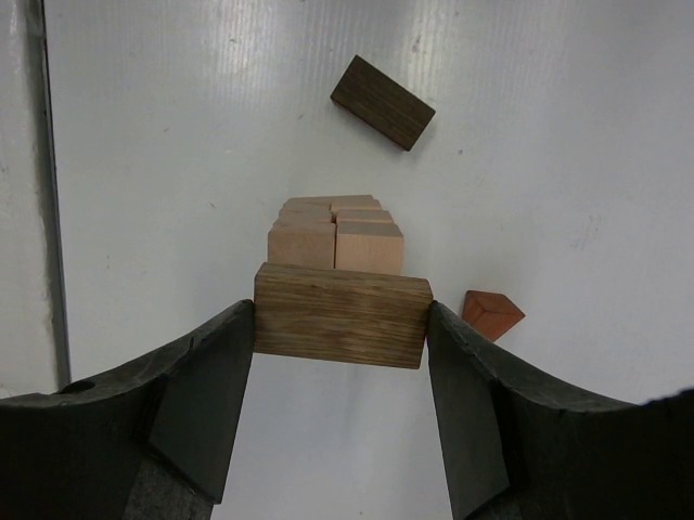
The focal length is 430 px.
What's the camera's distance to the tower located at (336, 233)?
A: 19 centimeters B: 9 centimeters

A: 19 centimeters

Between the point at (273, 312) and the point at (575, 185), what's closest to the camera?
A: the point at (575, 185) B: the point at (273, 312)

B: the point at (273, 312)

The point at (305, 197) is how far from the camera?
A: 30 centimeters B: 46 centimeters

A: 30 centimeters

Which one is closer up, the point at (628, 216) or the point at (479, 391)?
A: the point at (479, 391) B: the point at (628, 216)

A: the point at (479, 391)

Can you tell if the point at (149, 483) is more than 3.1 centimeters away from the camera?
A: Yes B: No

A: Yes

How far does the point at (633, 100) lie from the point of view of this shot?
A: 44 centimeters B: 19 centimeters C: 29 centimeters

C: 29 centimeters

